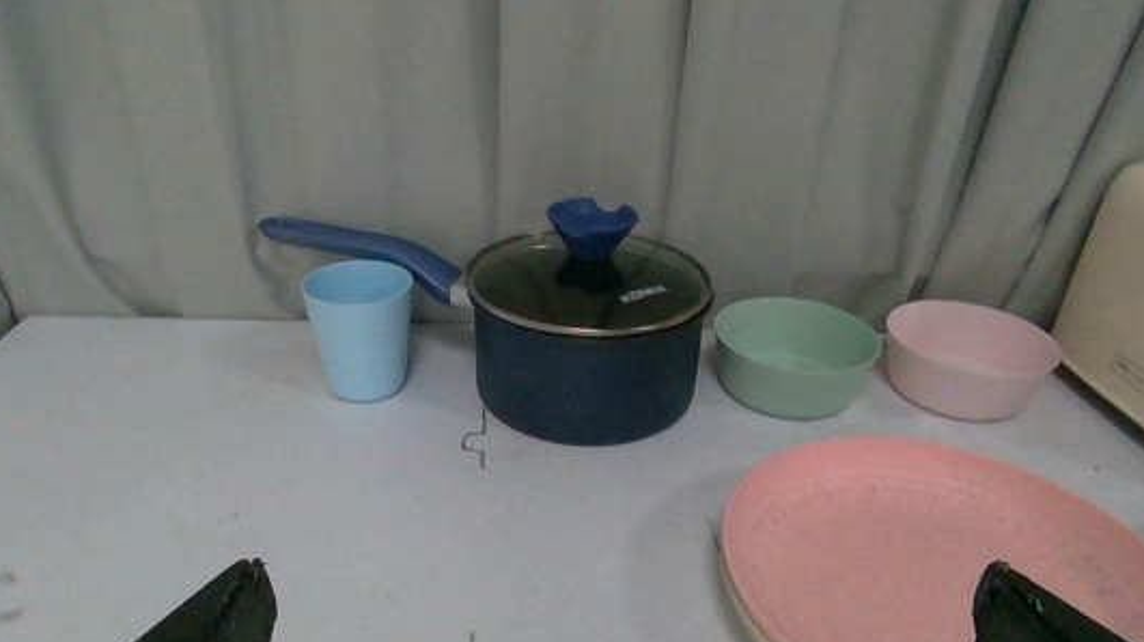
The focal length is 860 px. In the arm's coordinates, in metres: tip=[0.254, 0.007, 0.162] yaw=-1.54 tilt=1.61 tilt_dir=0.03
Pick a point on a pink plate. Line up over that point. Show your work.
Pink plate: pixel (957, 569)
Where the gripper would land: below the picture
Offset right in the picture ≈ 0.237 m
Offset up in the picture ≈ 0.286 m
Picture right, in the arm's axes = (cos(yaw), sin(yaw)) = (cos(-1.54), sin(-1.54)) = (0.031, -1.000)
Picture up, in the arm's axes = (-sin(yaw), cos(yaw)) = (1.000, 0.031)
Move = offset right × picture right + offset up × picture up = 0.237 × (0.031, -1.000) + 0.286 × (1.000, 0.031) = (0.293, -0.228) m
Goal = tip + move = (0.254, 0.007) + (0.293, -0.228) = (0.547, -0.221) m
Distance to move = √(0.293² + (-0.228)²) = 0.371 m
Lined up before the move (within 0.02 m)? 0.371 ≥ 0.02, so no
